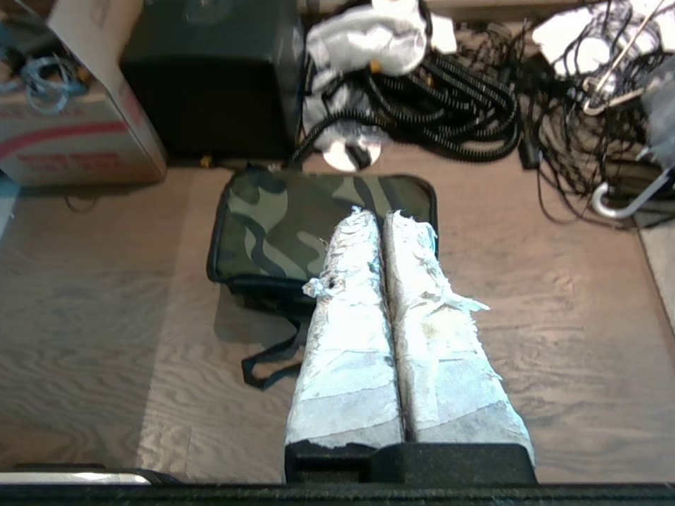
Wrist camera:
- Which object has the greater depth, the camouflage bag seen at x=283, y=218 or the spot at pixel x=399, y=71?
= spot at pixel x=399, y=71
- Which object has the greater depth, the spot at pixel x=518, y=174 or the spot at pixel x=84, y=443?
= spot at pixel x=518, y=174
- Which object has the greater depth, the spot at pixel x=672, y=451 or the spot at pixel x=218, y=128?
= spot at pixel x=218, y=128
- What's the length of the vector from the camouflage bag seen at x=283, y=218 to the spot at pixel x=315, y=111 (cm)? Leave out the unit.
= 35.3
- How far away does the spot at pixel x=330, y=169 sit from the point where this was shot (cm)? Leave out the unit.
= 90.2
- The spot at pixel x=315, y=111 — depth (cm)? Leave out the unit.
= 90.8
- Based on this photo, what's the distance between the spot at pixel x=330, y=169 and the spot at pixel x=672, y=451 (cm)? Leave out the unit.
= 71.9
